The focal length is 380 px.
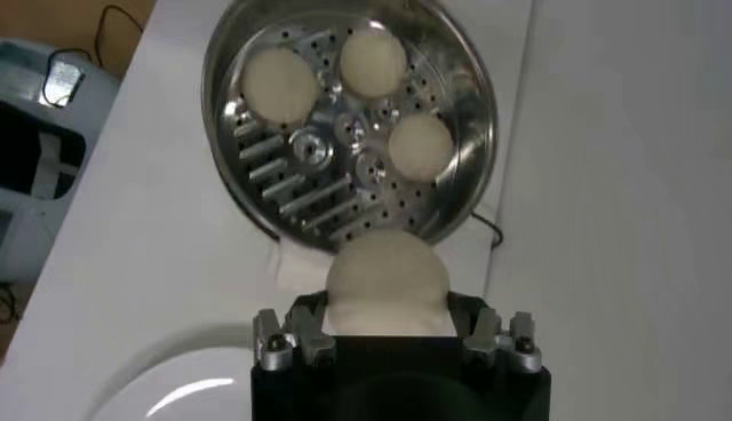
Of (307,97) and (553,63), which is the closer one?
(307,97)

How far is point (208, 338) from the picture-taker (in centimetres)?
48.4

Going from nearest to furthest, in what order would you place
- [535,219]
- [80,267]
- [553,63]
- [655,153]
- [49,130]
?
1. [655,153]
2. [80,267]
3. [535,219]
4. [553,63]
5. [49,130]

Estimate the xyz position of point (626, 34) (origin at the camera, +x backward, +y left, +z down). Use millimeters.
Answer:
(-504, -348, -241)

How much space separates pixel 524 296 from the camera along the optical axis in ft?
1.75

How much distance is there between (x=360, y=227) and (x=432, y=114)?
16.3cm

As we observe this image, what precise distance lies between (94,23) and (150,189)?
3.391 ft

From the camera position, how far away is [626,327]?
1.263ft

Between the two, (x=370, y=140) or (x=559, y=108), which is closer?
(x=370, y=140)

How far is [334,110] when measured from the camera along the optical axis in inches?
16.54

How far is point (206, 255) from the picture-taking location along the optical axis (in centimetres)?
49.6

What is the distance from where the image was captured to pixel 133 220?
1.560 ft

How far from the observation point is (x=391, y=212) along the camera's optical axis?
1.403 feet

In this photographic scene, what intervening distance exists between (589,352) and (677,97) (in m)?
0.30

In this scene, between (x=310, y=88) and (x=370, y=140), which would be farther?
(x=370, y=140)

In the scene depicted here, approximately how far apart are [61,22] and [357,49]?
1226 millimetres

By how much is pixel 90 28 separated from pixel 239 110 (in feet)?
3.77

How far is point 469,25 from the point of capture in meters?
0.68

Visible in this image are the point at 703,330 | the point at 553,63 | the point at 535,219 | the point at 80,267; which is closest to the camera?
the point at 703,330

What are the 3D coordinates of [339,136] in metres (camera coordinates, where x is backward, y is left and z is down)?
(-0.418, 0.035, -0.084)

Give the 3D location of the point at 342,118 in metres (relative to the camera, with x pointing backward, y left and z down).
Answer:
(-0.422, 0.031, -0.105)

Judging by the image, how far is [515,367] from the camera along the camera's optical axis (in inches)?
5.71

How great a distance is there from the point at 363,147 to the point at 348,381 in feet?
1.05
